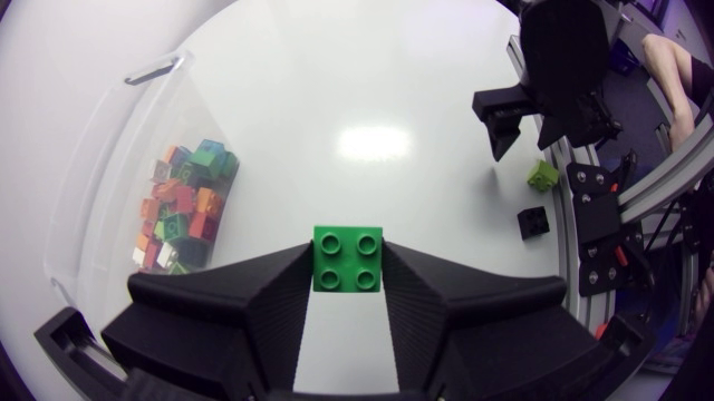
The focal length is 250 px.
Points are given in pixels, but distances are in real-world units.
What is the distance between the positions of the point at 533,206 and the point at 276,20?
0.64m

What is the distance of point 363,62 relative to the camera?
38.3cm

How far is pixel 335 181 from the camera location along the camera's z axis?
300 millimetres

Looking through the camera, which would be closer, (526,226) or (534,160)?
(526,226)

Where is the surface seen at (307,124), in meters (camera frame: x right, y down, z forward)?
(-0.055, -0.080, 0.343)

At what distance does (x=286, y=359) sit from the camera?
6.2cm

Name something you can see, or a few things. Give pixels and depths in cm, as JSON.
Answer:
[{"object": "lime brick", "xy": [542, 176], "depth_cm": 23.2}, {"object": "black brick", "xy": [536, 221], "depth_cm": 22.2}]

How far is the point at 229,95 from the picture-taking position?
40.3 cm

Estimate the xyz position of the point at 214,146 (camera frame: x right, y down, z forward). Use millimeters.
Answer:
(-156, -42, 268)

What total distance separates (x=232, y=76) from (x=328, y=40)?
0.651 feet

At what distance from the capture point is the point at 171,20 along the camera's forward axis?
540 mm

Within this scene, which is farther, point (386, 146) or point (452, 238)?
point (386, 146)

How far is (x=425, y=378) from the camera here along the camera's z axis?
0.146 feet

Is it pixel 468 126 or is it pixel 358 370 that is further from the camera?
pixel 468 126

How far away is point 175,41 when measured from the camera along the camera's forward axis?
1.937 feet

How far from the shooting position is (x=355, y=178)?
0.30 metres

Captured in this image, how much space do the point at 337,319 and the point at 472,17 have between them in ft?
2.01

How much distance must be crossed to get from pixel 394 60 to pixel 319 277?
378 millimetres
